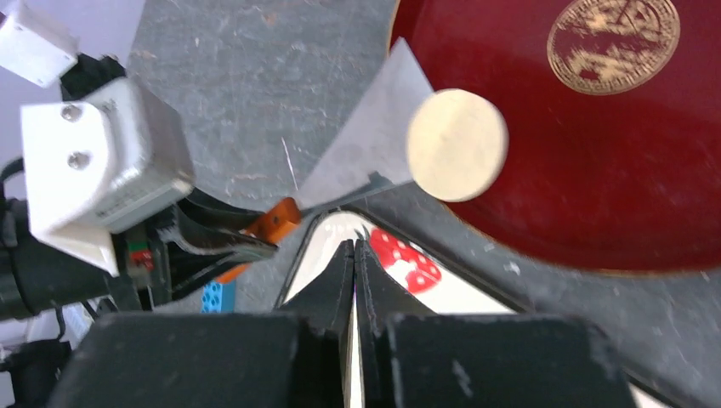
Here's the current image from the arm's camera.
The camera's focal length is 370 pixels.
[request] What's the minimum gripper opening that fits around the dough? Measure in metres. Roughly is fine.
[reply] roughly 0.05 meters
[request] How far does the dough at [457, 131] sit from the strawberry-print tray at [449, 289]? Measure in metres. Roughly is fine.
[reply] About 0.16 meters.
